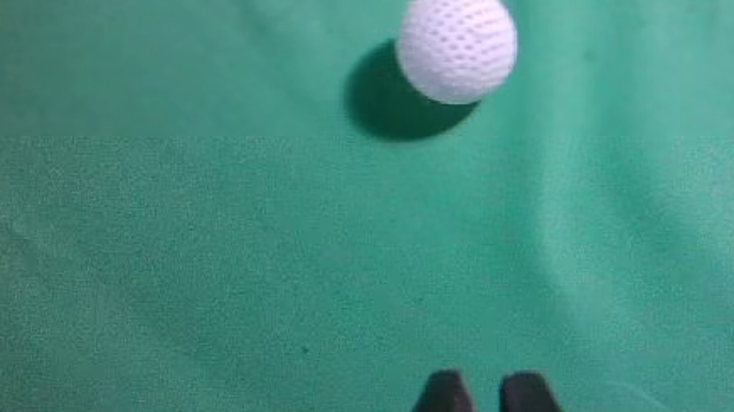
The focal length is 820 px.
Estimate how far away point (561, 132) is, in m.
0.28
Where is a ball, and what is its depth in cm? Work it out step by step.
Pixel: (457, 47)
Opposite edges: (396, 42), (515, 42)
Span in the image = 515 - 396 = 119 px
True span ≈ 3.8 cm
Distance from the camera = focal length * true span / span in the image = 820 * 3.8 / 119 = 26.2 cm
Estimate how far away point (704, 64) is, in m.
0.29
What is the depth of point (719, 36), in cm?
29.0
